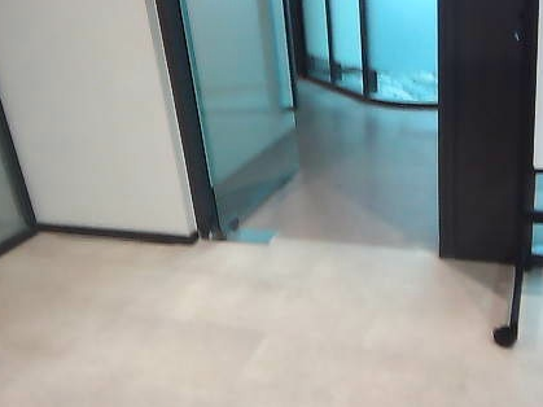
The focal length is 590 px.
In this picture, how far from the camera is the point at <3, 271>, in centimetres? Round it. Around 268 cm.
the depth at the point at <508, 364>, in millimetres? Around 1686 mm.
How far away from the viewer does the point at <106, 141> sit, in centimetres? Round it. Around 267 cm.
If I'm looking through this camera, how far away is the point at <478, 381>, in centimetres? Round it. Around 163 cm.
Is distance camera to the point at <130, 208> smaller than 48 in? Nope.
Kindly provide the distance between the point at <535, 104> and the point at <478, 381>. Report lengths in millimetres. Around 786 mm.
